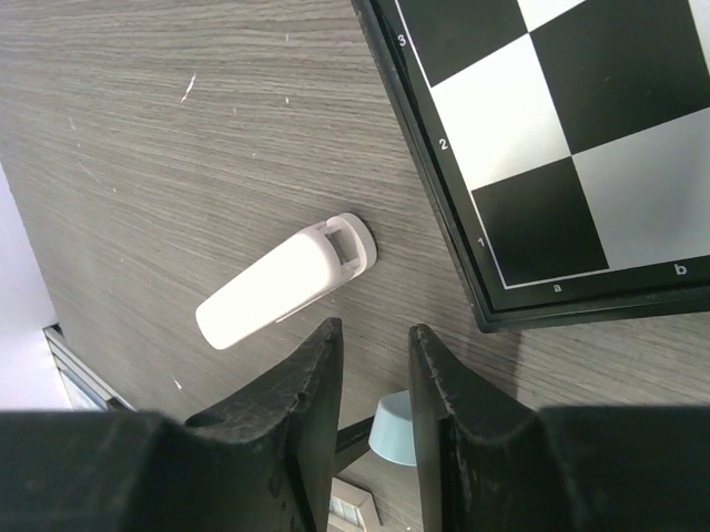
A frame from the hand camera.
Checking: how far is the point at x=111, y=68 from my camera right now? 33 centimeters.
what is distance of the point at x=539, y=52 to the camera Approximately 13 centimeters.
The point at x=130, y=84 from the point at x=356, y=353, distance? Looks like 23 centimeters.
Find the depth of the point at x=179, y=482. About 4 centimeters from the camera.
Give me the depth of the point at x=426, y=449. Close to 9 centimeters.
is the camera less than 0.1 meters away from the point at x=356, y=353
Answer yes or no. No.
